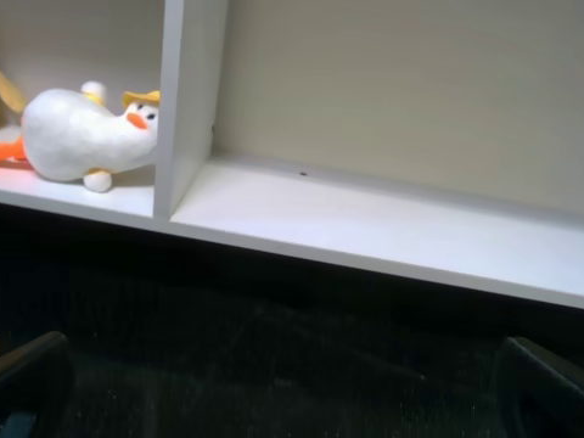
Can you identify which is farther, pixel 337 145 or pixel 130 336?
pixel 337 145

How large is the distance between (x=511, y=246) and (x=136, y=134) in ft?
1.183

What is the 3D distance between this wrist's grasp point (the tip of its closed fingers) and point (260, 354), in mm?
236

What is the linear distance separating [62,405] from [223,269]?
13.01 inches

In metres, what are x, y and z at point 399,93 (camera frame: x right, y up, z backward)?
(0.121, 0.143, -0.464)

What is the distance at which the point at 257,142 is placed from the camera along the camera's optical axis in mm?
485

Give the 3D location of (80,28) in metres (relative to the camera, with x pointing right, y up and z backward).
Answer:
(-0.219, 0.197, -0.396)

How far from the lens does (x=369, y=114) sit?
474 mm

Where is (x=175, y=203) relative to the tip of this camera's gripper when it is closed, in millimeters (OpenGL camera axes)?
(-87, 44, -217)

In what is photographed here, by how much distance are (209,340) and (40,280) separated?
16.6 cm

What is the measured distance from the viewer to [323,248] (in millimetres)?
316

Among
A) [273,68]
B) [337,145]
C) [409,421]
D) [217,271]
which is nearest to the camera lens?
[409,421]

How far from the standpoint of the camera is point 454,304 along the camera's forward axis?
44.0 cm

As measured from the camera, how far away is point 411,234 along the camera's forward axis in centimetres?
37.6

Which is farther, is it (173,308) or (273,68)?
(273,68)

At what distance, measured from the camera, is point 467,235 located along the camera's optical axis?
0.401 m

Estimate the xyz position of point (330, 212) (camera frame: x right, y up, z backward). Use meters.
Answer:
(0.036, 0.006, -0.384)

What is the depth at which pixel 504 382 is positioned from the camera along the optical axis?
0.310ft

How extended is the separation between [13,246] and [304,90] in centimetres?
34.9

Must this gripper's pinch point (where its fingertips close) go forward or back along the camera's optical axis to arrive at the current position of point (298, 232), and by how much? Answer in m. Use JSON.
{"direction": "forward", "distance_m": 0.232}

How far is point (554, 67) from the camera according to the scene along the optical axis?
0.459 metres

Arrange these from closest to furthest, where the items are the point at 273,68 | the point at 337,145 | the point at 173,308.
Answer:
1. the point at 173,308
2. the point at 273,68
3. the point at 337,145

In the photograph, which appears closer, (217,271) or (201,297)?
(201,297)

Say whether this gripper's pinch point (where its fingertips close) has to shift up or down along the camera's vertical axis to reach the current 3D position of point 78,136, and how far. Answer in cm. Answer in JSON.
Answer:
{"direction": "up", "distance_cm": 9.6}

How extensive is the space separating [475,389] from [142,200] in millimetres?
316

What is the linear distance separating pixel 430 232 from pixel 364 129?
0.159 metres

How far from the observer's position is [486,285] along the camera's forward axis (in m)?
0.330
